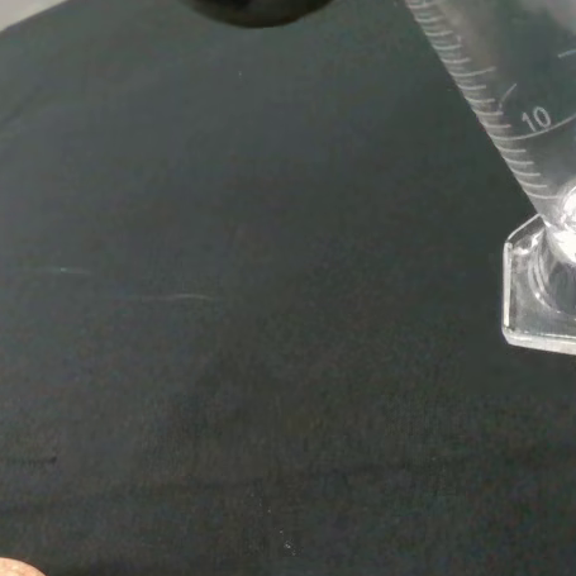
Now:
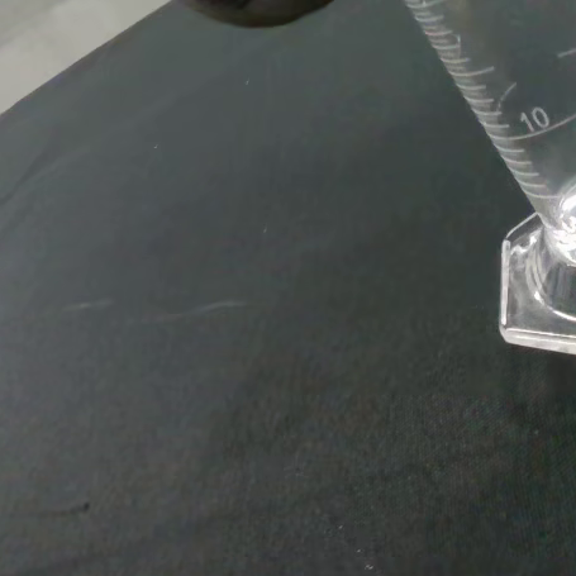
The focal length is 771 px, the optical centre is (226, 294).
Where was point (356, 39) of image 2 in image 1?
[344, 54]
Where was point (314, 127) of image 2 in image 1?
[294, 136]
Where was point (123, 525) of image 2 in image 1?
[85, 481]
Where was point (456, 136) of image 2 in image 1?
[416, 178]
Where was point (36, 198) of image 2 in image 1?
[19, 143]
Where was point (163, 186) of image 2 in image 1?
[147, 162]
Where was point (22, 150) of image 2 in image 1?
[6, 86]
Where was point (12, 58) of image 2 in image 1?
out of view
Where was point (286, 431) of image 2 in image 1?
[235, 422]
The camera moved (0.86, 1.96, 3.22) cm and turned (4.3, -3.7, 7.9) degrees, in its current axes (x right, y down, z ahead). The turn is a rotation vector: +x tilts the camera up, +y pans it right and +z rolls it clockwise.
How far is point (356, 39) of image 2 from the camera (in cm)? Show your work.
In image 1: (344, 54)
Lens distortion: small
Corrected for the turn = (344, 54) rotated by (-4.3, 3.7, -7.9) degrees = (362, 97)
Disparity in y = 97 − 39 = 58 px
Pixels from centre = 97 − 294 = -197 px
Depth = (focal length × move down − pixels from centre × move ahead) / disparity = (771 × 1.96 − (-197) × 3.22) / 58 = (1511.16 − (-634.34)) / 58 = 2145.5 / 58 = 37.0 cm
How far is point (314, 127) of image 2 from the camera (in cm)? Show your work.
In image 1: (294, 136)
Lens distortion: small
Corrected for the turn = (294, 136) rotated by (-4.3, 3.7, -7.9) degrees = (325, 183)
Disparity in y = 183 − 127 = 56 px
Pixels from centre = 183 − 294 = -111 px
Depth = (focal length × move down − pixels from centre × move ahead) / disparity = (771 × 1.96 − (-111) × 3.22) / 56 = (1511.16 − (-357.42)) / 56 = 1868.58 / 56 = 33.4 cm
